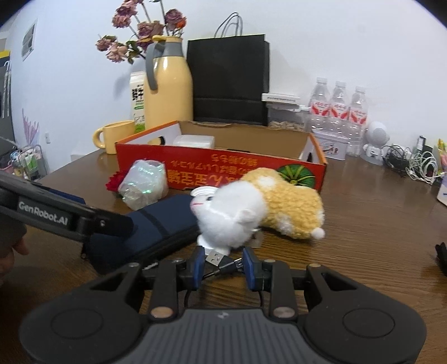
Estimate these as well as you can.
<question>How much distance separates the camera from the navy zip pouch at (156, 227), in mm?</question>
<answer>188</answer>
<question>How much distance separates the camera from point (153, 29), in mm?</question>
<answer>415</answer>
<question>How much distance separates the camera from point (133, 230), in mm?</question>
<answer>181</answer>
